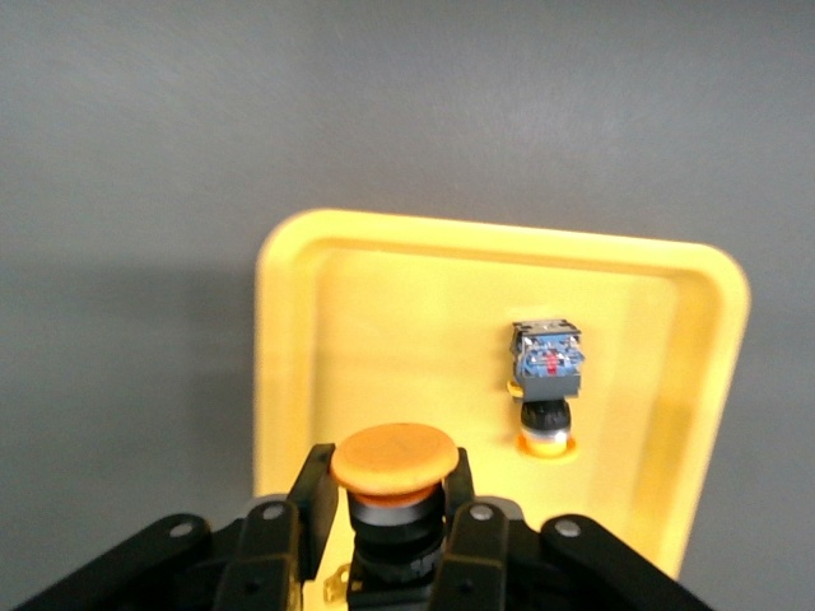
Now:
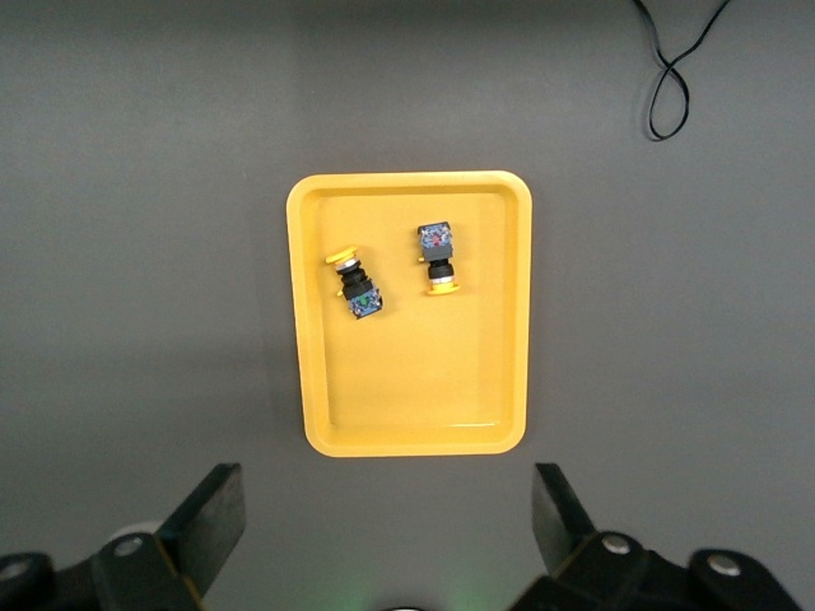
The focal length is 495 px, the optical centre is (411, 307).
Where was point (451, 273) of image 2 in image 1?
[567, 422]
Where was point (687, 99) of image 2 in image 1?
out of view
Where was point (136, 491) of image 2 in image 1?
out of view
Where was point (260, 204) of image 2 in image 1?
[209, 246]
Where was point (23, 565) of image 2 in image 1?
on the gripper
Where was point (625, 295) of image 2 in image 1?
out of view
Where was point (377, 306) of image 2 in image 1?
hidden
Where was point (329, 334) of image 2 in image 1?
hidden
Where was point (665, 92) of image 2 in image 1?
out of view
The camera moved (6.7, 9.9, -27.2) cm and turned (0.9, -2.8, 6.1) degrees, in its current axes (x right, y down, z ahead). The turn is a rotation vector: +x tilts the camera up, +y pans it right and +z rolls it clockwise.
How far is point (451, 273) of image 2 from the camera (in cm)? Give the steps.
In image 1: (567, 422)
Lens distortion: small
Corrected for the turn = (567, 422) rotated by (-0.9, 2.8, -6.1) degrees = (607, 413)
Parallax in x = 607 - 451 = 156 px
Pixels from centre = 607 - 411 = 196 px
Depth = (focal length * move right - pixels from centre * move ahead) / parallax = (495 * 6.7 - 196 * (-27.2)) / 156 = (3316.5 - (-5331.2)) / 156 = 8647.7 / 156 = 55.4 cm
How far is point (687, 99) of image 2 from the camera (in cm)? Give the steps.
In image 1: out of view, so can't triangulate
Estimated depth: about 52.9 cm
